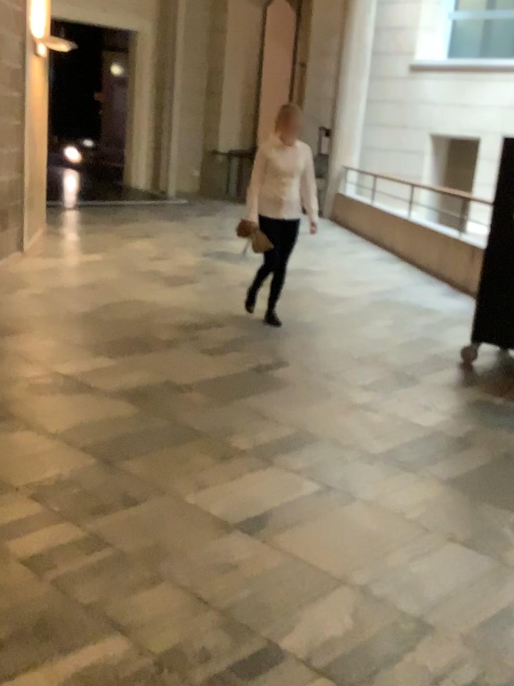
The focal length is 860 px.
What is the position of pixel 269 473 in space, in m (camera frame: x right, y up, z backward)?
(0.05, -0.58, -3.81)

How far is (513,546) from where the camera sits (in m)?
3.33

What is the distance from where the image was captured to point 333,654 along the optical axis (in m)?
2.52

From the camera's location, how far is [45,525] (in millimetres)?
3141

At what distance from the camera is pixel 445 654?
101 inches

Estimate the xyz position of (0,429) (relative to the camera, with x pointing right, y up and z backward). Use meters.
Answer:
(-1.21, -0.41, -4.04)

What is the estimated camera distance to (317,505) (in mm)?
3526

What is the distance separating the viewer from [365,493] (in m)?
3.69

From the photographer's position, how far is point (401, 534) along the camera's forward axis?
11.0 ft

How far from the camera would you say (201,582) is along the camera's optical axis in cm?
286

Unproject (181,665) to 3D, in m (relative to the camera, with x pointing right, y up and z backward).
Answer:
(-0.21, -0.90, -2.40)

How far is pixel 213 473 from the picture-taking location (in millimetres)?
3747
